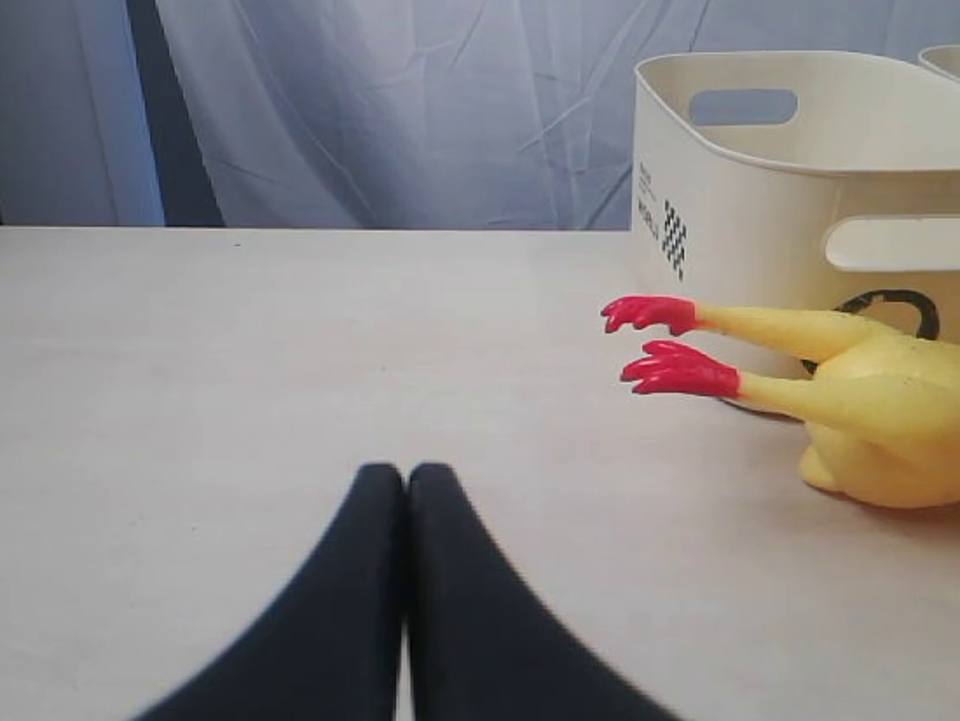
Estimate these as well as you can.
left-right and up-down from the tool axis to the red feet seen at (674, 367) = 11.1 cm right, 8.0 cm down
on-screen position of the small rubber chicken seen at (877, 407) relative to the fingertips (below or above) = above
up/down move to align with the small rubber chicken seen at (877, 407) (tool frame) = 9.4 cm down
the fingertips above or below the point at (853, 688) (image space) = above
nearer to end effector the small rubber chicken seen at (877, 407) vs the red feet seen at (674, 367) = the red feet
